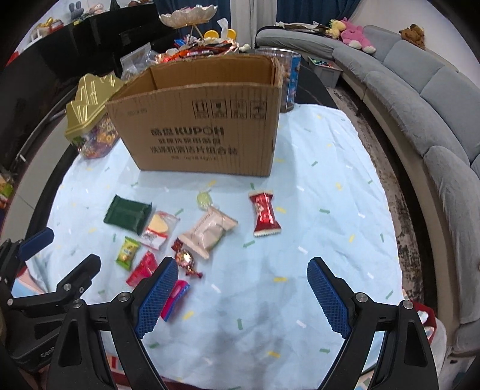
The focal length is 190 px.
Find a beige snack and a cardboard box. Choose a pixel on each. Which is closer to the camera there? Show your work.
Beige snack: pixel (207, 232), depth ≈ 21.6 cm
Cardboard box: pixel (205, 114), depth ≈ 18.9 cm
Comparison: 18.9 < 21.6
Closer to the camera: cardboard box
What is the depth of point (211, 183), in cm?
28.1
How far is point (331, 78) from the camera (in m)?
1.211
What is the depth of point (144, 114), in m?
0.189
